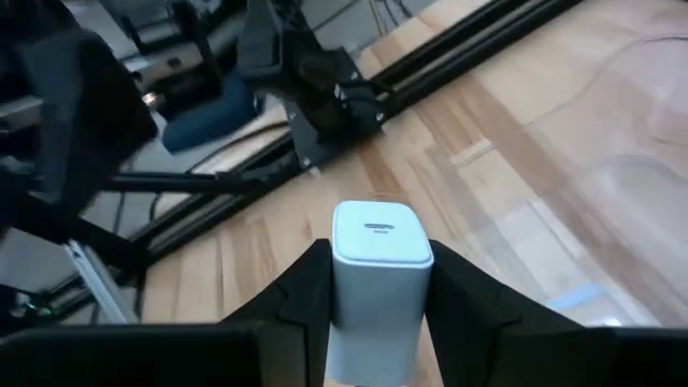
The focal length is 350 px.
Let me know the depth of the white charger block at (378, 282). [centimeters] Round it. Just the number.
8
Can you see whether point (246, 154) or point (577, 202) is farther from the camera?
point (246, 154)
depth of point (371, 52)
[centimeters] Round it. Just the number.
51
Tell me if point (546, 214) is nearer to the camera than 10 cm. True or false?
false
How far off is point (595, 94) from whoever took this picture in centimeters? Round it. Just the number.
32
